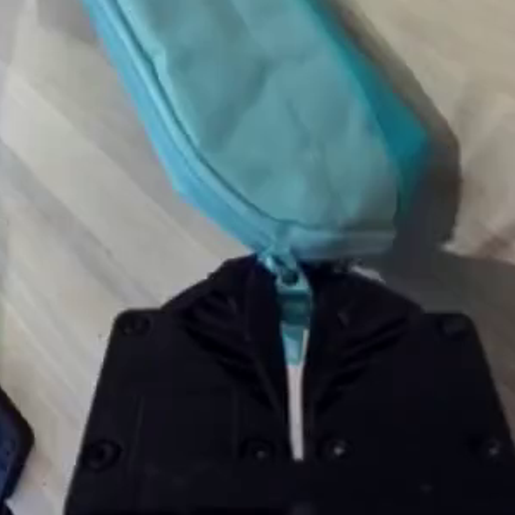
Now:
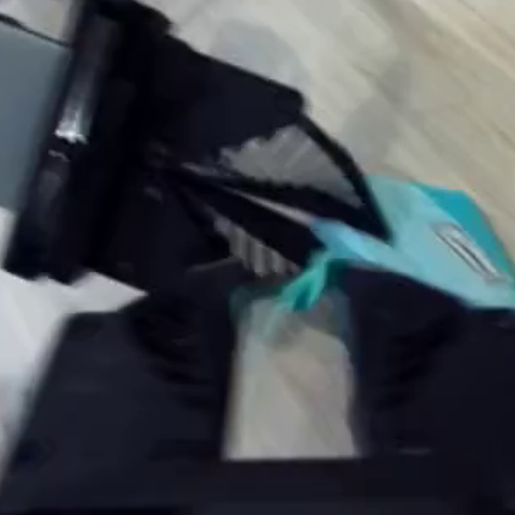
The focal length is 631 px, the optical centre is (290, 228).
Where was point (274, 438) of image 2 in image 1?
[112, 109]
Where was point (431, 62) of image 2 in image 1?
out of view
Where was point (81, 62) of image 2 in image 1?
out of view
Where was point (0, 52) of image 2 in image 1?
out of view
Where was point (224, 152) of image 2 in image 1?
out of view
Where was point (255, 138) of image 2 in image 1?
out of view
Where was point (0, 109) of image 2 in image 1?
out of view
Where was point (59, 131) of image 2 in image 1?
out of view
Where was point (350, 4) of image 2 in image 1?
out of view
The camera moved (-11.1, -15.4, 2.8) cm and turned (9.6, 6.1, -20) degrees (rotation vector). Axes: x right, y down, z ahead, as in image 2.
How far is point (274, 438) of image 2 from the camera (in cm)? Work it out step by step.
Same point in image 1: (112, 109)
Lens distortion: small
Corrected for the turn = (112, 109) rotated by (-9.6, -6.1, 20) degrees = (78, 147)
Shift in y = 147 - 438 = -291 px
Pixels from centre = 147 - 228 = -81 px
Depth = (focal length · move down - pixels from centre · move ahead) / shift = (631 · (-15.4) - (-81) · 2.8) / (-291) = (-9717.4 - (-226.8)) / (-291) = -9490.6 / (-291) = 32.6 cm
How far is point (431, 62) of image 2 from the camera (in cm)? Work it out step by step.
Same point in image 1: out of view, so can't triangulate
Estimated depth ≈ 33.7 cm
